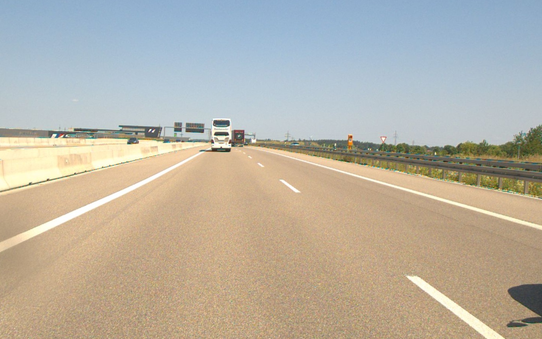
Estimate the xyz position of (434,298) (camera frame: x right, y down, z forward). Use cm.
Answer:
(161, 121, 657)

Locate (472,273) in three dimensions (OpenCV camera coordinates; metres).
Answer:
(2.35, 1.16, 7.77)

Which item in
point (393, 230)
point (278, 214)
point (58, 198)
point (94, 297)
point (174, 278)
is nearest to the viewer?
point (94, 297)

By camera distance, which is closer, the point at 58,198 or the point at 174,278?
the point at 174,278

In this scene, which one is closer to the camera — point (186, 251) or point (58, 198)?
point (186, 251)

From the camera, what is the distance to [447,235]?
434 inches

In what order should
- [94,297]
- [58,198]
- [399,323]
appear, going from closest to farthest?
1. [399,323]
2. [94,297]
3. [58,198]

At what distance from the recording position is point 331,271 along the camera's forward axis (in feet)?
25.5

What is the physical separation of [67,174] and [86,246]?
16.2 m

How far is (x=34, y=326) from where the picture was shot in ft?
17.5

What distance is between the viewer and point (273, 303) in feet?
20.4

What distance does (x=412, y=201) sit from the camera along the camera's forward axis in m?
17.0

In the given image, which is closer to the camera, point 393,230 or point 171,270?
point 171,270

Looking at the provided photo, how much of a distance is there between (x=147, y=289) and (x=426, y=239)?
17.7 ft

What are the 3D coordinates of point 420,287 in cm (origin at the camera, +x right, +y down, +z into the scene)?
(156, 118, 696)

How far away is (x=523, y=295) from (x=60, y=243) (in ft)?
20.4

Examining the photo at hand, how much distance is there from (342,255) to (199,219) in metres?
4.35

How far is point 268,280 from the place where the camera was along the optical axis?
23.5 ft

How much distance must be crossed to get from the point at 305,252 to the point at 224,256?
1142mm

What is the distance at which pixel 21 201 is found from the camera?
15.2 meters

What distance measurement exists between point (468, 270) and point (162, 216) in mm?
6636

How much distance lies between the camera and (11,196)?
16.4 meters

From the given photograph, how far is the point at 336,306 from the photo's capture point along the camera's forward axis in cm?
614
